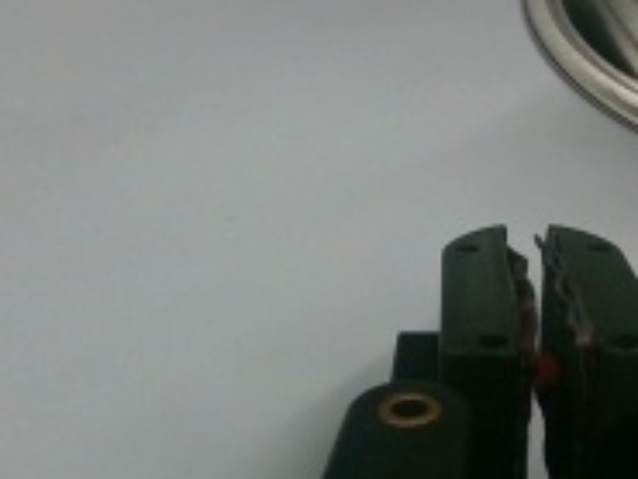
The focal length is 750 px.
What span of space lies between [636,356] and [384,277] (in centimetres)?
8.2

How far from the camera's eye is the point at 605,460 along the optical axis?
70 millimetres

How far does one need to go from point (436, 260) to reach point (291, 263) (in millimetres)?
29

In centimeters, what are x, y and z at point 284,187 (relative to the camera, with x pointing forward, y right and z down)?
(17.0, -0.7, -1.1)

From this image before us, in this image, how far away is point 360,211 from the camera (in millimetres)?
161

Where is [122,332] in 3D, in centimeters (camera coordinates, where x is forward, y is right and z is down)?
(15.2, -3.7, 1.8)

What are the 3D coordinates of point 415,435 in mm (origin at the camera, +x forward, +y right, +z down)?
(65, 9, 17)

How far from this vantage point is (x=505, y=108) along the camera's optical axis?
175mm

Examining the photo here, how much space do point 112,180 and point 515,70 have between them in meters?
0.099

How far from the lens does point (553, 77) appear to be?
0.180 m

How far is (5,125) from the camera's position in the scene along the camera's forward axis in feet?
0.653

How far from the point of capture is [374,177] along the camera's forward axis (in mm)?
167

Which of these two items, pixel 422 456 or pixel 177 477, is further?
pixel 177 477

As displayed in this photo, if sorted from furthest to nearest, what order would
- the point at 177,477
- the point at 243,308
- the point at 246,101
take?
the point at 246,101, the point at 243,308, the point at 177,477

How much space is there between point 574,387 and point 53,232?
0.129 metres

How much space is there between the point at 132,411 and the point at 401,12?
12.8 cm

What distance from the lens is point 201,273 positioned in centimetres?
15.7

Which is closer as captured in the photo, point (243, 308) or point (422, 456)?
point (422, 456)

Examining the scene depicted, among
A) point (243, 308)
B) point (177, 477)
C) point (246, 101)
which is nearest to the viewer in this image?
point (177, 477)

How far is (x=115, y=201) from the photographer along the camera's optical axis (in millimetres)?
175

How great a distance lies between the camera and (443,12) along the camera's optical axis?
204 millimetres

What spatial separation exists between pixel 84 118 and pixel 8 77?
0.031 metres

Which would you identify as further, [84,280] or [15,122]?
[15,122]
